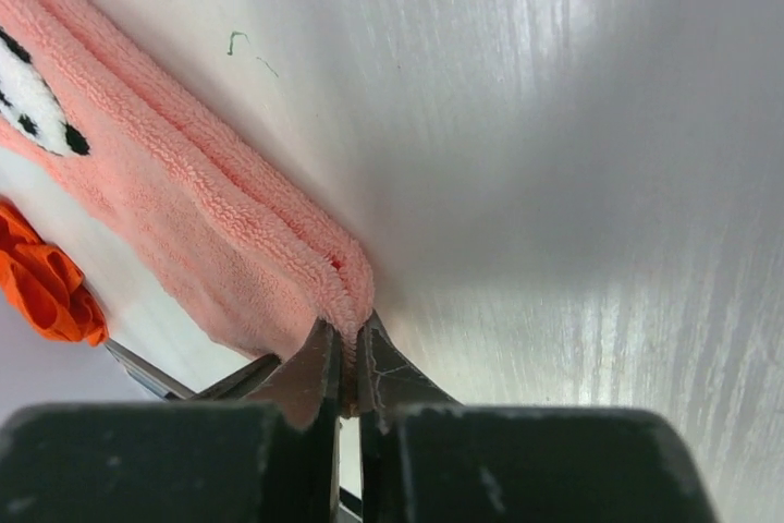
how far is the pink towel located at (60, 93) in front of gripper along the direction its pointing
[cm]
~6.3 centimeters
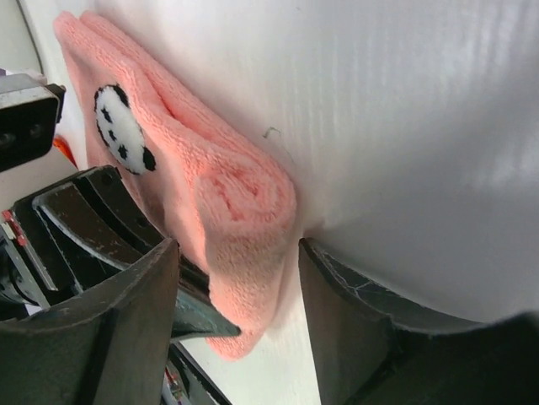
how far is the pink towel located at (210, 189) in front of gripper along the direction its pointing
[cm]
~1.2 centimeters
